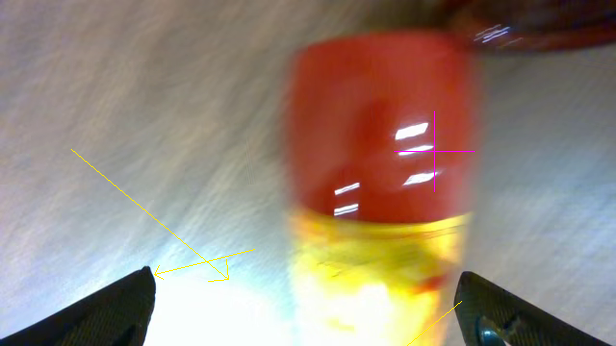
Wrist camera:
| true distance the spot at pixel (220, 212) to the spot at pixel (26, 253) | 11.6 cm. |
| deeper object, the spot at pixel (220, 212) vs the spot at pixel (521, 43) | The spot at pixel (220, 212). |
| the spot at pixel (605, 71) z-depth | 11.9 cm. |
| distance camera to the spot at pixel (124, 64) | 14.7 cm. |
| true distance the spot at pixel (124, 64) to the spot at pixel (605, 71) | 20.4 cm. |
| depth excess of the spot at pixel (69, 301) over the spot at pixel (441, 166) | 4.5 cm. |
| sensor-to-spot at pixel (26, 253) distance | 16.9 cm. |
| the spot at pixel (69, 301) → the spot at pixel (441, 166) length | 20.1 cm. |
